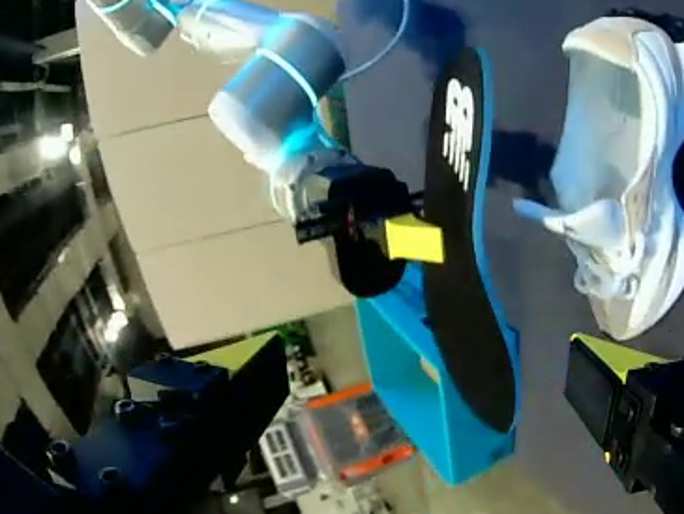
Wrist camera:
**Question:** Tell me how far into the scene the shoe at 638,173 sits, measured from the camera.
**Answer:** about 7.5 inches

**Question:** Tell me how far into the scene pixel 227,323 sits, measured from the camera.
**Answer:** about 110.7 inches

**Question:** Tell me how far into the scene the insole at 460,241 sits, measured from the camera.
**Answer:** about 8.3 inches

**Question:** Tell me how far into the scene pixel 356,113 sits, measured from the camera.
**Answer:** about 37.8 inches

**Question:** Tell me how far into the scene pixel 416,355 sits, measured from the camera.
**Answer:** about 37.7 inches

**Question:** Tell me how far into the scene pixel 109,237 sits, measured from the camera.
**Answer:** about 250.1 inches

